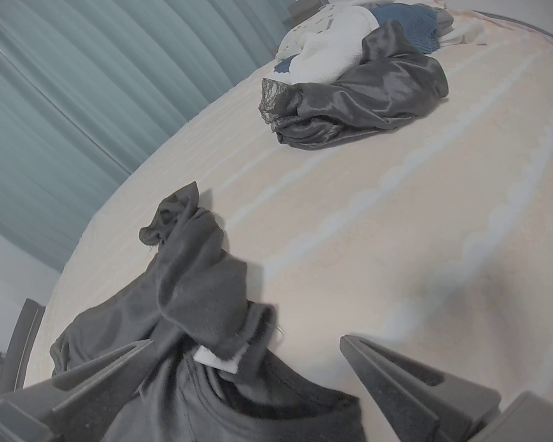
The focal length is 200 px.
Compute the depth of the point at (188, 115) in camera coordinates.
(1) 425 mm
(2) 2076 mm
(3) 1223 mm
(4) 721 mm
(3) 1223 mm
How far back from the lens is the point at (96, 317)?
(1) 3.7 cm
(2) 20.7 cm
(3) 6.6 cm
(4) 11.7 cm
(2) 20.7 cm
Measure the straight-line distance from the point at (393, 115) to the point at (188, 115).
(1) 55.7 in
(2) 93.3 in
(1) 55.7 in
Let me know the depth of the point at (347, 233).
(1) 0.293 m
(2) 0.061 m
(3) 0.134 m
(3) 0.134 m
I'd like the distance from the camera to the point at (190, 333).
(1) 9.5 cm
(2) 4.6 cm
(1) 9.5 cm
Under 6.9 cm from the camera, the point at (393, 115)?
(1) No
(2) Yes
(1) No
